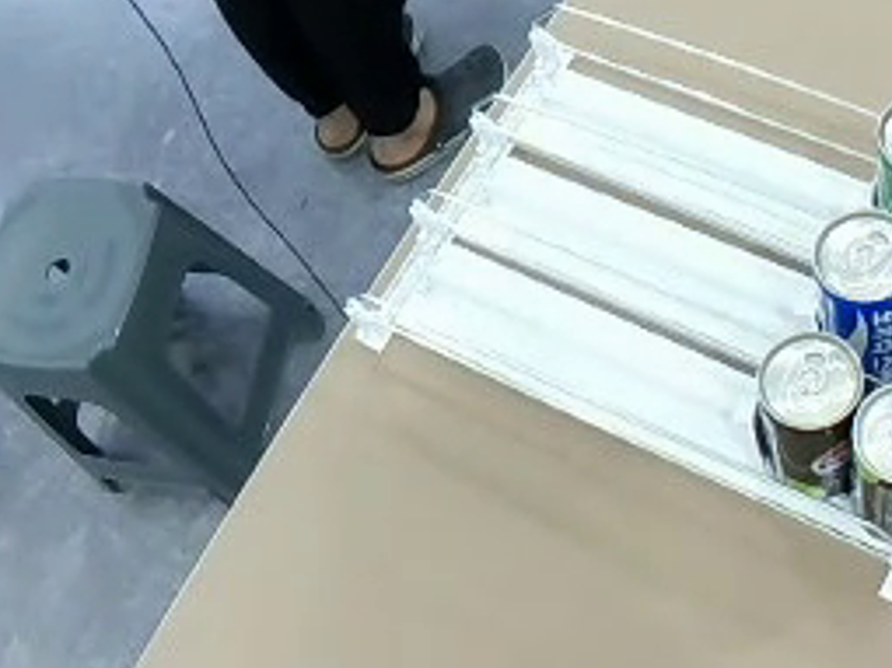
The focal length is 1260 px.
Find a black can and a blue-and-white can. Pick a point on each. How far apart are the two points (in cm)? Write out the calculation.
Black can: pixel (809, 375), depth ≈ 60.2 cm
Blue-and-white can: pixel (862, 253), depth ≈ 60.4 cm
Difference across the image ≈ 6.5 cm
Depth difference = 60.4 - 60.2 = 0.2 cm
Total distance = √(difference across the image² + depth difference²) = √(6.5² + 0.2²) = 6.5 cm
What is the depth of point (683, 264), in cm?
77.0
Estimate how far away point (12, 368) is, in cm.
142.2
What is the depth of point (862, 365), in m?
0.60
